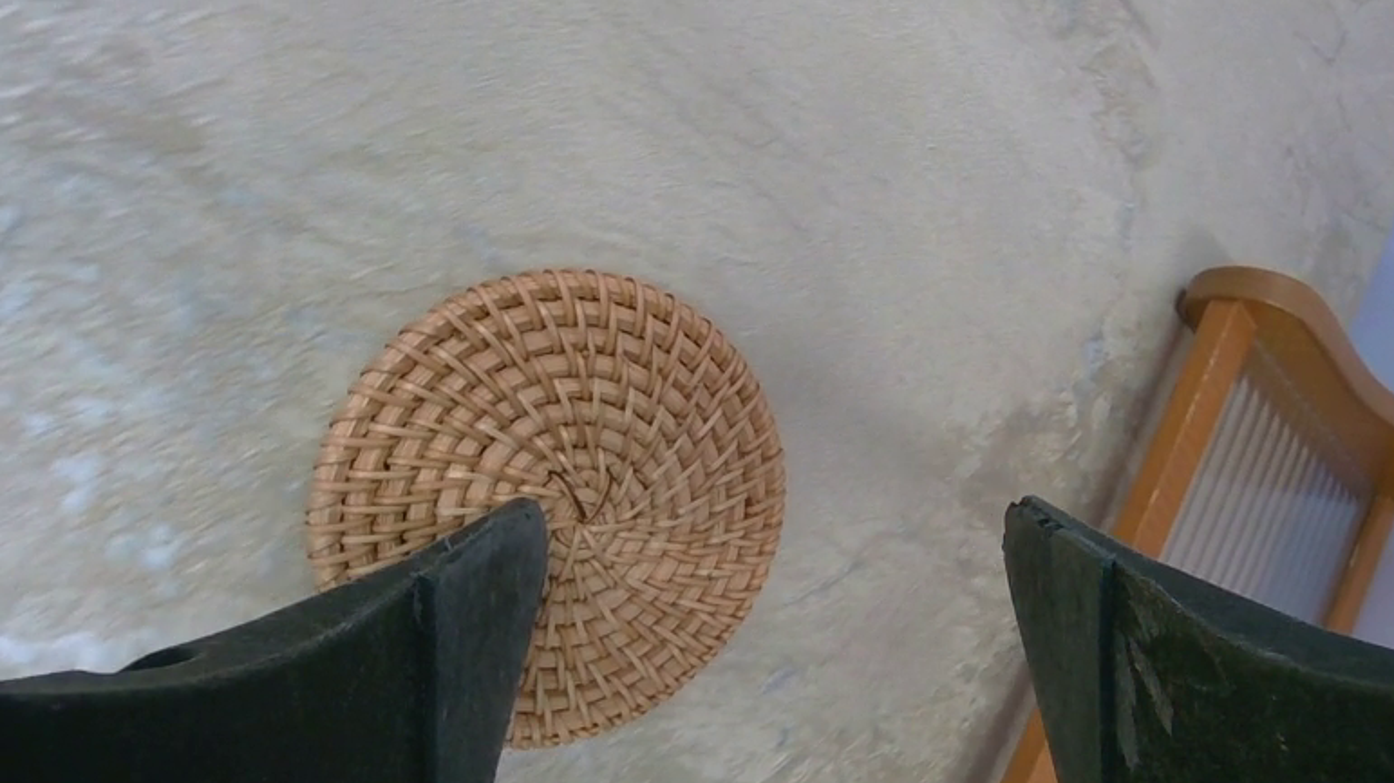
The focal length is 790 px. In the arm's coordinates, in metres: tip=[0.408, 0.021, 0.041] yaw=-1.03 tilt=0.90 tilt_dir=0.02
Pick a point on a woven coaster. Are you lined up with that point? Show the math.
Woven coaster: pixel (561, 393)
Spot straight below the gripper: (709, 486)
Offset right in the image ≈ -0.032 m
Offset up in the image ≈ 0.023 m
Image right, in the arm's axes = (cos(yaw), sin(yaw)) = (cos(-1.03), sin(-1.03)) = (0.515, -0.857)
Image up, in the arm's axes = (-sin(yaw), cos(yaw)) = (0.857, 0.515)
Move = offset right × image right + offset up × image up = -0.032 × (0.515, -0.857) + 0.023 × (0.857, 0.515) = (0.003, 0.039) m
Target = tip + move = (0.408, 0.021) + (0.003, 0.039) = (0.411, 0.060) m
Distance to move = √(0.003² + 0.039²) = 0.039 m
Lined up (within 0.02 m)? 0.039 ≥ 0.02, so no
